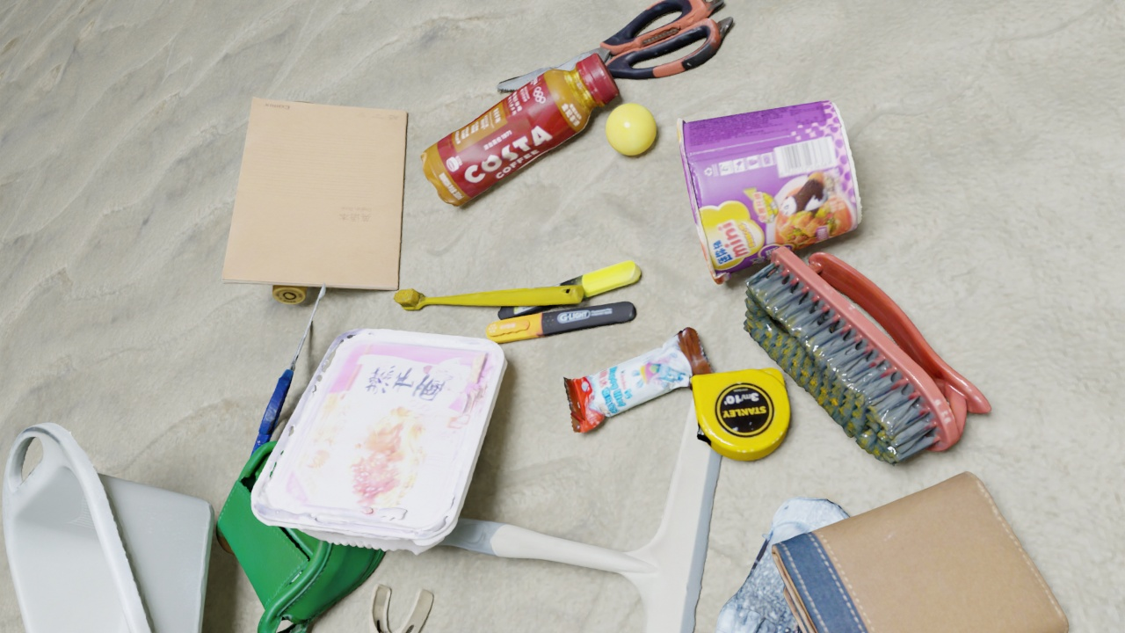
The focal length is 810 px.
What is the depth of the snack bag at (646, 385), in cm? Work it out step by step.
Edges: (569, 408), (704, 352)
Actual size parallel to the image plane ~ 10.0 cm
Size in pixels = sqrt((704 - 569)**2 + (408 - 352)**2) = 146 px
Depth = focal length * actual size / size in pixels = 810 * 10.0 / 146 = 55.5 cm
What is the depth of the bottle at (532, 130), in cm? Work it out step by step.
Edges: (432, 185), (609, 71)
Actual size parallel to the image plane ~ 17.9 cm
Size in pixels = sqrt((609 - 432)**2 + (185 - 71)**2) = 211 px
Depth = focal length * actual size / size in pixels = 810 * 17.9 / 211 = 68.7 cm
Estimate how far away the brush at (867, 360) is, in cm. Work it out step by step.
Edges: (770, 256), (956, 443)
Actual size parallel to the image plane ~ 15.3 cm
Size in pixels = sqrt((956 - 770)**2 + (443 - 256)**2) = 264 px
Depth = focal length * actual size / size in pixels = 810 * 15.3 / 264 = 46.9 cm
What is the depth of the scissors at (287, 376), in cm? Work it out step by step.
Edges: (321, 287), (263, 444)
Actual size parallel to the image plane ~ 14.2 cm
Size in pixels = sqrt((321 - 263)**2 + (444 - 287)**2) = 167 px
Depth = focal length * actual size / size in pixels = 810 * 14.2 / 167 = 68.9 cm
